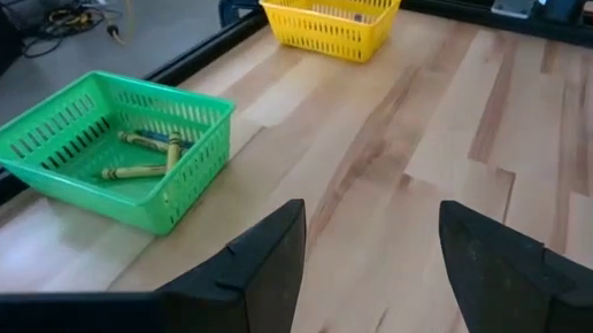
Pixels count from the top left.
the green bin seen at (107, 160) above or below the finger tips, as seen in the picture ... above
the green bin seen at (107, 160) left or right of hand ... left
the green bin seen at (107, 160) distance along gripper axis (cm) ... 21
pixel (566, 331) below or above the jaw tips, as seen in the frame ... below
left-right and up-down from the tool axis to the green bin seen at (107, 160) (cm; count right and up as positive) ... (-22, -6)
